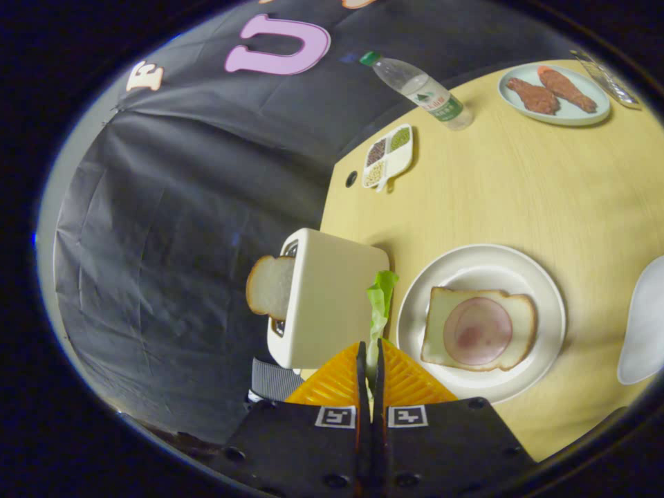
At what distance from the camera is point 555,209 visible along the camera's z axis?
0.154 m

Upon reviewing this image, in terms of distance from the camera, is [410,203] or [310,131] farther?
[310,131]

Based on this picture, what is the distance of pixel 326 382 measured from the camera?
0.091 m

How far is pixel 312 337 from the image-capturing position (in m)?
0.275

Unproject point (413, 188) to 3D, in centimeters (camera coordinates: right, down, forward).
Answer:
(14.3, -12.8, 37.9)

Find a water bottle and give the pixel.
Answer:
(422, 90)

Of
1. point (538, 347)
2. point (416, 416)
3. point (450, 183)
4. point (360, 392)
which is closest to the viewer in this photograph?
point (416, 416)

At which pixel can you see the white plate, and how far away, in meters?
(480, 270), 0.220 meters

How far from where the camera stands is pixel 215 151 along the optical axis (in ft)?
2.238

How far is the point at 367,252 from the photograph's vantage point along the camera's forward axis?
34.7cm

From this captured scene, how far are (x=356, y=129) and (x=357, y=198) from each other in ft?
1.117

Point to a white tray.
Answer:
[659, 314]

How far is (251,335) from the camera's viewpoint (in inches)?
30.13

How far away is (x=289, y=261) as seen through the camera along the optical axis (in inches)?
11.73

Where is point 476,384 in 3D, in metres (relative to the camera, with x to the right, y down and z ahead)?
(0.155, 0.178, 0.173)

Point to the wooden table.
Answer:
[514, 187]

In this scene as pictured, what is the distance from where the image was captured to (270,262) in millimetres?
294

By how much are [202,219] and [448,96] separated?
0.784 m

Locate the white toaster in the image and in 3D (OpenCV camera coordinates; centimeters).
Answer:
(328, 305), at (-0.6, 8.5, 29.3)

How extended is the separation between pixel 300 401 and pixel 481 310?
21.1 centimetres

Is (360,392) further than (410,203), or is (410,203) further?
(410,203)

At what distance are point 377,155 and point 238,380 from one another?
3.397 ft
